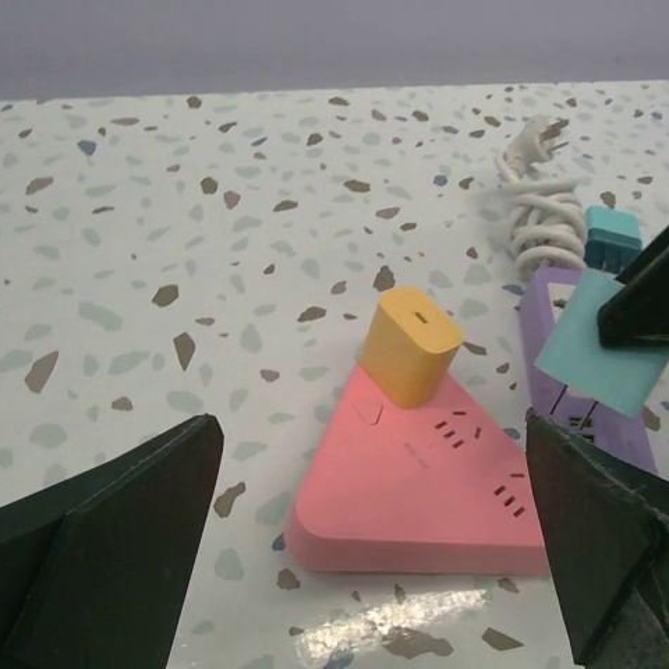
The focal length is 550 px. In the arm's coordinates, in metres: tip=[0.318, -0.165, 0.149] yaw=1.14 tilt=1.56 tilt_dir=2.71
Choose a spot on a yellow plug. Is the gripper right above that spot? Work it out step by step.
Yellow plug: pixel (413, 342)
Going straight down, the gripper lands at: (354, 548)
Error right in the picture ≈ 0.019 m
Error up in the picture ≈ 0.080 m
Picture right, in the arm's axes = (cos(yaw), sin(yaw)) = (cos(1.14), sin(1.14)) = (0.418, 0.909)
Picture up, in the arm's axes = (-sin(yaw), cos(yaw)) = (-0.909, 0.418)
Move = error right * picture right + error up * picture up = 0.019 * (0.418, 0.909) + 0.080 * (-0.909, 0.418) = (-0.065, 0.051) m
Target = tip + move = (0.318, -0.165) + (-0.065, 0.051) = (0.253, -0.114) m
Distance to move = sqrt((-0.065)^2 + 0.051^2) = 0.083 m
Lined up (within 0.02 m)? 0.083 >= 0.02, so no
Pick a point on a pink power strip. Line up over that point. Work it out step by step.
Pink power strip: pixel (413, 491)
Going straight down, the gripper lands at: (354, 548)
Error right in the picture ≈ 0.024 m
Error up in the picture ≈ 0.027 m
Picture right, in the arm's axes = (cos(yaw), sin(yaw)) = (cos(1.14), sin(1.14)) = (0.418, 0.909)
Picture up, in the arm's axes = (-sin(yaw), cos(yaw)) = (-0.909, 0.418)
Move = error right * picture right + error up * picture up = 0.024 * (0.418, 0.909) + 0.027 * (-0.909, 0.418) = (-0.015, 0.033) m
Target = tip + move = (0.318, -0.165) + (-0.015, 0.033) = (0.303, -0.132) m
Distance to move = sqrt((-0.015)^2 + 0.033^2) = 0.036 m
Lined up already (within 0.02 m)? 0.036 >= 0.02, so no
